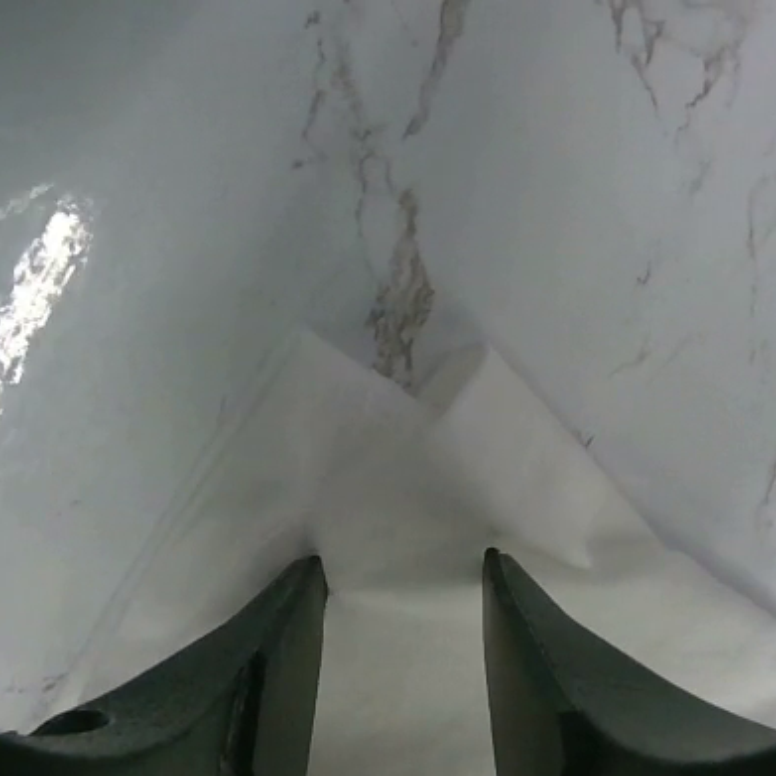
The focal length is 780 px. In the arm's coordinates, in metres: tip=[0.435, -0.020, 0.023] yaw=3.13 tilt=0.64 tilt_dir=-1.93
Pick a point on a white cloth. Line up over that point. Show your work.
White cloth: at (397, 485)
Spot straight below the gripper: (388, 562)
Gap right in the picture ≈ 0.002 m
Gap up in the picture ≈ 0.016 m
Picture right, in the arm's axes = (cos(yaw), sin(yaw)) = (cos(3.13), sin(3.13)) = (-1.000, 0.012)
Picture up, in the arm's axes = (-sin(yaw), cos(yaw)) = (-0.012, -1.000)
Move = gap right × picture right + gap up × picture up = 0.002 × (-1.000, 0.012) + 0.016 × (-0.012, -1.000) = (-0.002, -0.016) m
Target = tip + move = (0.435, -0.020) + (-0.002, -0.016) = (0.433, -0.036) m
Distance to move = √((-0.002)² + (-0.016)²) = 0.016 m
Lined up already (within 0.02 m)? 0.016 < 0.02, so yes
